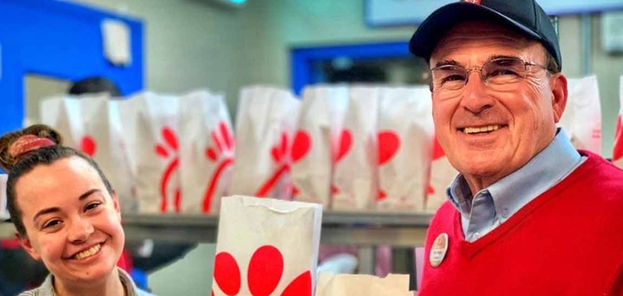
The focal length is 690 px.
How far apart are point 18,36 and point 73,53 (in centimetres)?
35

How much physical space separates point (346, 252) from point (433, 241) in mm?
946

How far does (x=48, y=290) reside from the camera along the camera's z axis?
4.34 ft

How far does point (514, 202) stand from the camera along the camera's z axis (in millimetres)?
1085

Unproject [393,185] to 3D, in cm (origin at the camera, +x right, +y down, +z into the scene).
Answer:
(21, 10, 179)

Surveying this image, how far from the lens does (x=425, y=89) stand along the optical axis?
1.79 metres

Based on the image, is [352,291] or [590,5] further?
[590,5]

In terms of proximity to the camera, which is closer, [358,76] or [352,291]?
[352,291]

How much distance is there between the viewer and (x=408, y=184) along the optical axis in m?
1.77

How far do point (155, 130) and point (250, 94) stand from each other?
0.99ft

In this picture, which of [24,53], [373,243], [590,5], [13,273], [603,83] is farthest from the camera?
[590,5]

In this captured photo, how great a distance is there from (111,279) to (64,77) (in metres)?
2.32

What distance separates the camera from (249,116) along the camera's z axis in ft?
6.39

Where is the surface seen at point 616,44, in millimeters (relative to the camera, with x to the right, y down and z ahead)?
(1746, -588, 3974)

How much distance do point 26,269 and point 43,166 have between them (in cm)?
146

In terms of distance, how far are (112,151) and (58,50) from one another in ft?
5.05

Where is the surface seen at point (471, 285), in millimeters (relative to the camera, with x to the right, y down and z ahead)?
(241, 207, 1048)

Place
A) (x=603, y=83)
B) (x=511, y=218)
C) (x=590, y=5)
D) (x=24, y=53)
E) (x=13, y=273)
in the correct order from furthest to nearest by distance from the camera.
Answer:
(x=590, y=5)
(x=24, y=53)
(x=13, y=273)
(x=603, y=83)
(x=511, y=218)

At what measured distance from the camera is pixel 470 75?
3.55ft

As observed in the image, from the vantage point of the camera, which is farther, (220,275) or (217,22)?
(217,22)

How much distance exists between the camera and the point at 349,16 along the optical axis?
484 cm

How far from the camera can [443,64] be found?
112 centimetres

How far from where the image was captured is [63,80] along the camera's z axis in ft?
11.2
